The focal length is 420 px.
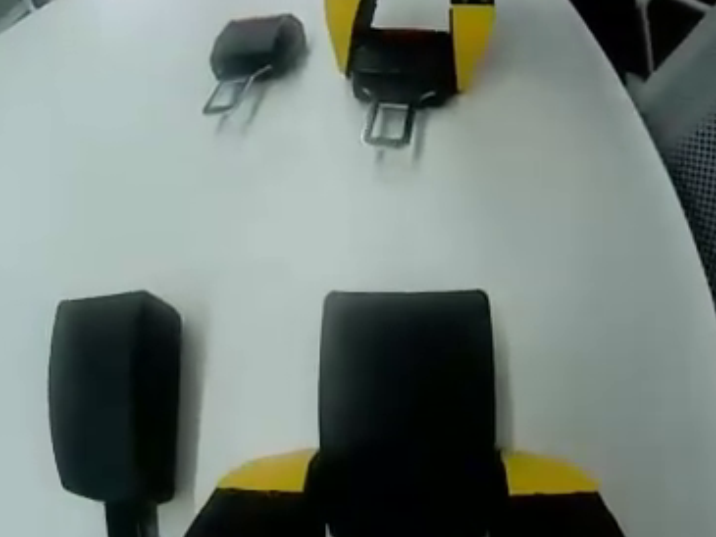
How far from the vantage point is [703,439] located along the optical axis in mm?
107

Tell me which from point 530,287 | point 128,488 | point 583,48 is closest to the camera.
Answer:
point 128,488

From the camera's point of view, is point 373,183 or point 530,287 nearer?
point 530,287

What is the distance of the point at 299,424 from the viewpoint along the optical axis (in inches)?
5.29

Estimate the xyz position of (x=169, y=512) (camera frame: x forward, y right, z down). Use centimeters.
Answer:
(12.2, -7.1, 8.9)

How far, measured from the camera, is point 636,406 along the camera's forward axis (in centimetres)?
11.9

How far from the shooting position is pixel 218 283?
0.539ft

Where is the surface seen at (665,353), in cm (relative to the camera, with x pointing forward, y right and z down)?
(12.6, 11.8, 3.5)

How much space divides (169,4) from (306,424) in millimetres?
415

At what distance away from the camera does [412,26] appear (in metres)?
0.244

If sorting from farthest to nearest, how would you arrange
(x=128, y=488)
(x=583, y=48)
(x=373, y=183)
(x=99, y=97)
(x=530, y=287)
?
(x=99, y=97) → (x=583, y=48) → (x=373, y=183) → (x=530, y=287) → (x=128, y=488)

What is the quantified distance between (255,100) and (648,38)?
0.748 meters

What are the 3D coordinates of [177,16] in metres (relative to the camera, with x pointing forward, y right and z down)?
(0.308, -0.175, -0.229)

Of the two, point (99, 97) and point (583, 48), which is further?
point (99, 97)

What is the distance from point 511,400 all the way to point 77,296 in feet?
0.643

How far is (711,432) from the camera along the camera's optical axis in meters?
0.107

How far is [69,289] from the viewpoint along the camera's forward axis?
0.173 meters

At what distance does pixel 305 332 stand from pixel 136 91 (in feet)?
0.748

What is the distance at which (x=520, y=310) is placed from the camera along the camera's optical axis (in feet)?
0.472

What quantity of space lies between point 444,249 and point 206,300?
97 mm

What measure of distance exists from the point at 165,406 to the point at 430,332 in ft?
0.319

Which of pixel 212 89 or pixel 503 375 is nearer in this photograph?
pixel 503 375

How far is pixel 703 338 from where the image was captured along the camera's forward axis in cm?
12.5
